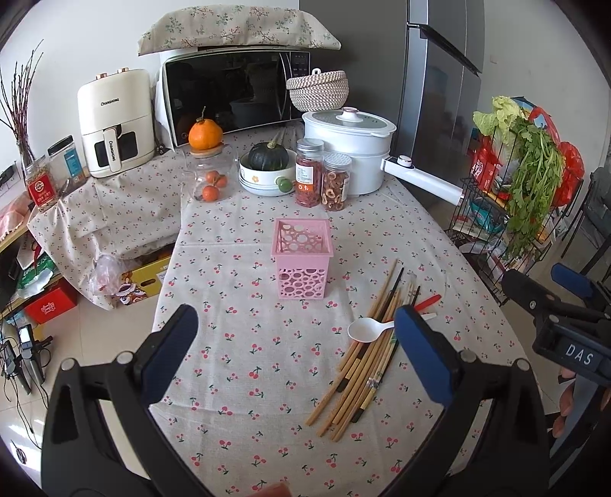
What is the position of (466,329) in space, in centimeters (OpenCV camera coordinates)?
(27.5, 14.3, 28.3)

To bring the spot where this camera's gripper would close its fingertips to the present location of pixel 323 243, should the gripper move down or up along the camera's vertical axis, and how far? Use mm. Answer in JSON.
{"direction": "up", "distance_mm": 31}

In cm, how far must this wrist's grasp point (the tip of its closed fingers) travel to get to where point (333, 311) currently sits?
22.4

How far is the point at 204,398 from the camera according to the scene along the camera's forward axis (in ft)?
0.75

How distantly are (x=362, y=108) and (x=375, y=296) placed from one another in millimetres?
682

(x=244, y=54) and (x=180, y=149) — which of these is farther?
(x=180, y=149)

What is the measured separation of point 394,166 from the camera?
492mm

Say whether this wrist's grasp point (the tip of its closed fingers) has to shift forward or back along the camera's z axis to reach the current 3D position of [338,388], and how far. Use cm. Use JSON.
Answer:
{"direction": "forward", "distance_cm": 11.1}

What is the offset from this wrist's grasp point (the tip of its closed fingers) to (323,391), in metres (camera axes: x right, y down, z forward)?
(0.035, 0.150, 0.112)

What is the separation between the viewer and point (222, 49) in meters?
0.44

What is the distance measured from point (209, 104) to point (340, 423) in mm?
717

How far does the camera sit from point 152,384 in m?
0.06

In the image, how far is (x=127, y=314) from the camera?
2.054 ft

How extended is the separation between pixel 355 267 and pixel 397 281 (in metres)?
0.08

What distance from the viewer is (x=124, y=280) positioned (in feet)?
1.94

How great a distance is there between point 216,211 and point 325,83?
414 mm

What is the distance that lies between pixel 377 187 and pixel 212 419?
58.9 centimetres

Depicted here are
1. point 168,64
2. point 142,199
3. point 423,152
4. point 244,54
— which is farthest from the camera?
point 423,152

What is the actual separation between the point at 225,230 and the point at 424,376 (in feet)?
1.47

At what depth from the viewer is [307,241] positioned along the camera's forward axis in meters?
0.36

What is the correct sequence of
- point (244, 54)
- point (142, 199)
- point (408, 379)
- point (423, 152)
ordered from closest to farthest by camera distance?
1. point (408, 379)
2. point (244, 54)
3. point (142, 199)
4. point (423, 152)

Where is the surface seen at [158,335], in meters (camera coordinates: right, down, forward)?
(-0.054, 0.037, 0.076)

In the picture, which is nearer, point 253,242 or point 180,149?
point 253,242

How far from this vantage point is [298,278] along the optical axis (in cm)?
31.7

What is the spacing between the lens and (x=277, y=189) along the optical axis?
0.53 m

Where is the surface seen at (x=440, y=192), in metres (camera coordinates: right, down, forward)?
(0.321, -0.107, 0.441)

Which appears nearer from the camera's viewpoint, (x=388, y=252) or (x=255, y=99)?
(x=388, y=252)
